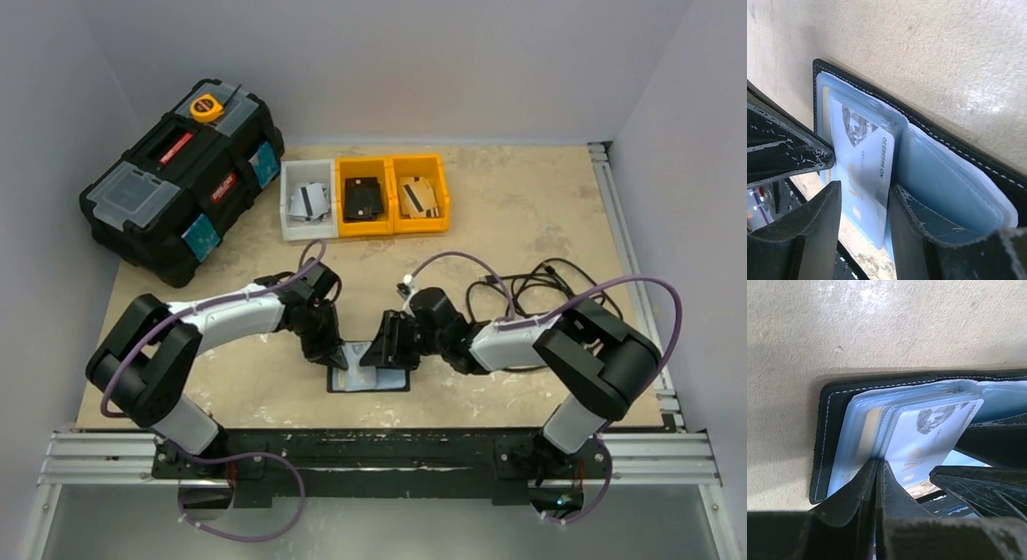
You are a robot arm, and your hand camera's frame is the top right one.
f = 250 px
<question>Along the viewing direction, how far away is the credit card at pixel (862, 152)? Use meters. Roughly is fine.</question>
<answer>0.14 meters</answer>
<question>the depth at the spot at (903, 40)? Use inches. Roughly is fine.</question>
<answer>5 inches</answer>
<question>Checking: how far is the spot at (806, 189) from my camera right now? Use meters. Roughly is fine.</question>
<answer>0.27 meters</answer>
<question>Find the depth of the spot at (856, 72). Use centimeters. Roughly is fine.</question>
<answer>15 centimeters</answer>
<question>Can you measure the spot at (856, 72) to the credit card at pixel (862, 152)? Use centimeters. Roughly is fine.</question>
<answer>5 centimeters</answer>
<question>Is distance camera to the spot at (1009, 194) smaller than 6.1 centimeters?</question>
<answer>No</answer>
